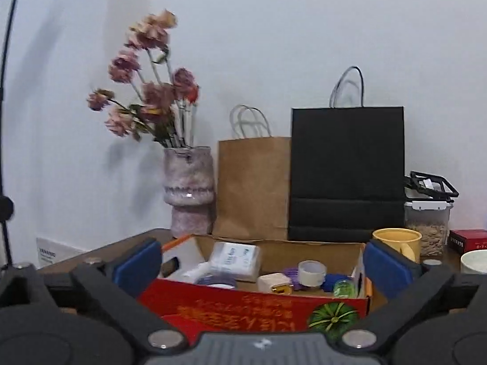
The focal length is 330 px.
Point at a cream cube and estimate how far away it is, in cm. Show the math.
Position in the image: (274, 284)
Edges: (256, 281), (292, 284)
Size in pixels = √((292 − 256)² + (284 − 281)²) = 36 px
True size ≈ 5.6 cm
Distance from the camera = focal length × true size ÷ size in pixels = 330 × 5.6 ÷ 36 = 51.3 cm
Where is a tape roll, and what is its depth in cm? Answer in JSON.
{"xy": [311, 272], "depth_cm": 53.0}
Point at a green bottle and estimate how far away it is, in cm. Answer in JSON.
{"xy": [342, 287], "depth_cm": 45.5}
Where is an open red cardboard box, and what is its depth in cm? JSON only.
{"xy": [245, 305], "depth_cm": 37.0}
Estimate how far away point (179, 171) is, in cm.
81.4
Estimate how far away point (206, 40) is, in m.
0.912
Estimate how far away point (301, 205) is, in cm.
73.1
